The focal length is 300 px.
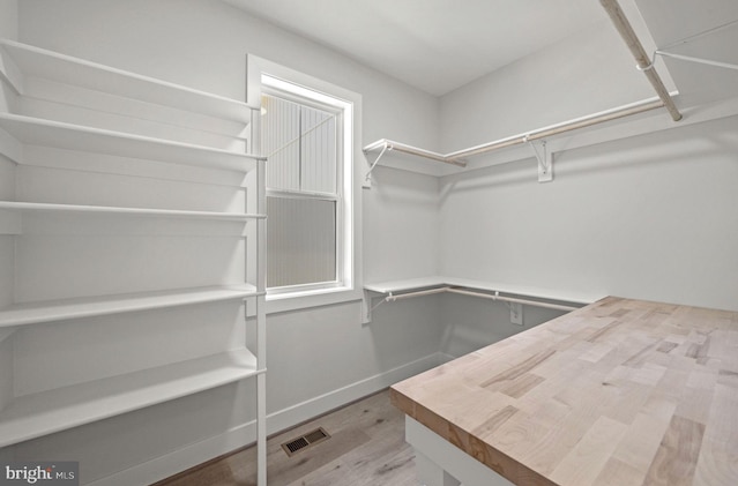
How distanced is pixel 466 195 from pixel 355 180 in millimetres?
1050

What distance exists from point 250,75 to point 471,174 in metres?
1.86

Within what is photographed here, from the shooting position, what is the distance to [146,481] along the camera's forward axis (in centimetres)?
151

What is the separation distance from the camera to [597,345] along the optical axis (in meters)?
1.02

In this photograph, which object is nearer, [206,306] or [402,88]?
[206,306]

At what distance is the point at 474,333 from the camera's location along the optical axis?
2654mm

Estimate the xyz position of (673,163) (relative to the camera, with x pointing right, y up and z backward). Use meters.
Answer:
(1.71, 0.45, -1.70)

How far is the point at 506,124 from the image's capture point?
2.43 metres

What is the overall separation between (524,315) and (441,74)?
2065 millimetres

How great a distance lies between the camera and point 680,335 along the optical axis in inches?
45.0

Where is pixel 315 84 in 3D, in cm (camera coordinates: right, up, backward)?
(-36, 109, -210)

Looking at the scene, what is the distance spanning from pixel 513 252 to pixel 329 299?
1477 mm

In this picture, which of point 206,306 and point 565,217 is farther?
point 565,217

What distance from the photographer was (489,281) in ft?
8.35

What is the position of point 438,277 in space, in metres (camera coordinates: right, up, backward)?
(0.63, -0.32, -2.77)

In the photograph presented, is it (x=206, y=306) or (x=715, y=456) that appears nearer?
(x=715, y=456)

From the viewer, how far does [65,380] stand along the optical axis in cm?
134

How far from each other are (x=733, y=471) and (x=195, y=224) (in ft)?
6.42

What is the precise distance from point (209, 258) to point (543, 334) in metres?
1.65

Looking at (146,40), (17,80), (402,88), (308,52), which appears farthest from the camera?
(402,88)

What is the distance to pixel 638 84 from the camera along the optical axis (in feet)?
5.96

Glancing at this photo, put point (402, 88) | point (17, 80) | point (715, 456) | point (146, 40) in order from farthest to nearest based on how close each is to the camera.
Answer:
point (402, 88), point (146, 40), point (17, 80), point (715, 456)

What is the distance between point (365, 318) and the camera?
237cm
